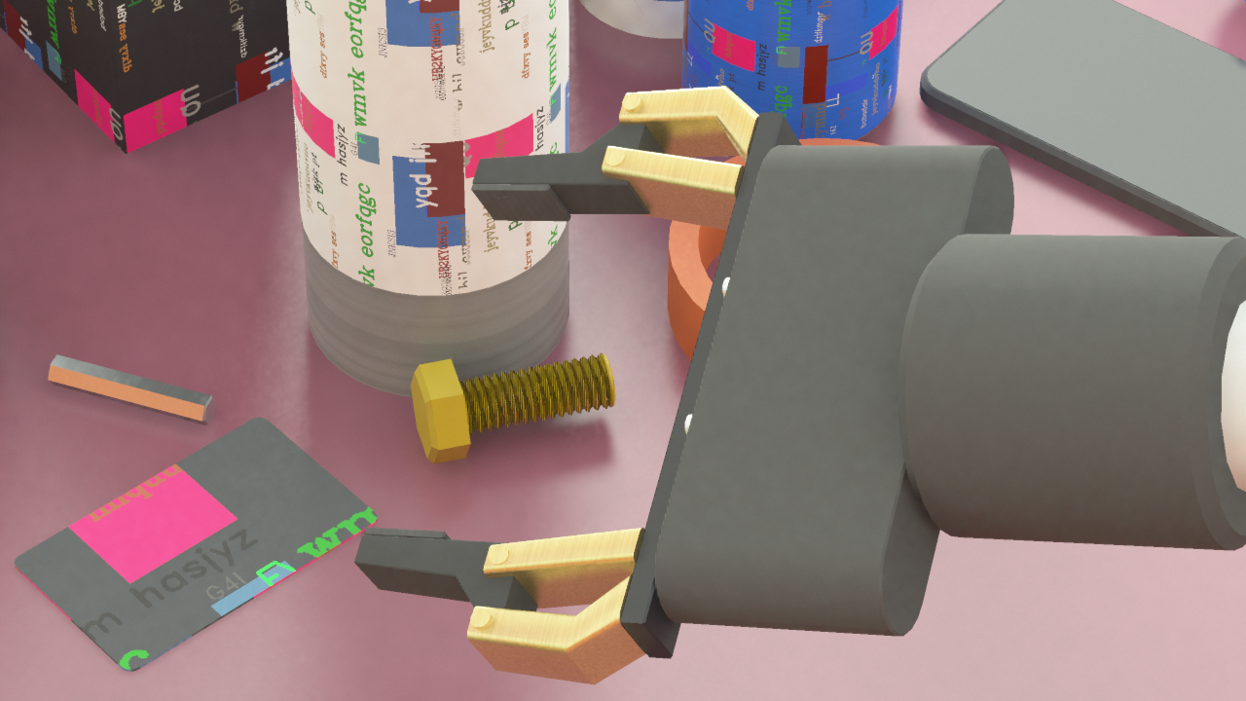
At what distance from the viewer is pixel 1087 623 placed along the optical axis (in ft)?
3.464

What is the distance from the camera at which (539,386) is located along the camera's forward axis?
109.5cm

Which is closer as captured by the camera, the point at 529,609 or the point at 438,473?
the point at 529,609

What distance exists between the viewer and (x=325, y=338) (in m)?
1.123

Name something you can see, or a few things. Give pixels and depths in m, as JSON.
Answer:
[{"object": "bolt", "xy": [501, 399], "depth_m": 1.092}, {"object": "card", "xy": [195, 543], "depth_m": 1.074}]

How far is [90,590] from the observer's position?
1061 millimetres

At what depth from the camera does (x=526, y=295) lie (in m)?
1.103

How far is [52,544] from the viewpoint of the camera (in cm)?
107.3

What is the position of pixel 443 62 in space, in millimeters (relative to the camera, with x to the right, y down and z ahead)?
(-47, -75, 1031)

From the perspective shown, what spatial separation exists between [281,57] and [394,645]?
236 millimetres

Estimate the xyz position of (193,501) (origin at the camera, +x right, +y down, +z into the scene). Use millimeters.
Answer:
(-118, 42, 1085)

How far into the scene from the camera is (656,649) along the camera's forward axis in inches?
32.54

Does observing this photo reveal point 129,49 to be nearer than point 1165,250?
No

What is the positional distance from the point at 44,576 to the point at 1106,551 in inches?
11.36

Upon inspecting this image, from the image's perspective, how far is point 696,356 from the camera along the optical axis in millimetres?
846

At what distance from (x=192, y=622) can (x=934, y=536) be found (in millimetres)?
295

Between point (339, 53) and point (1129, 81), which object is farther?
point (1129, 81)

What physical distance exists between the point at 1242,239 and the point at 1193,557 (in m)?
0.288
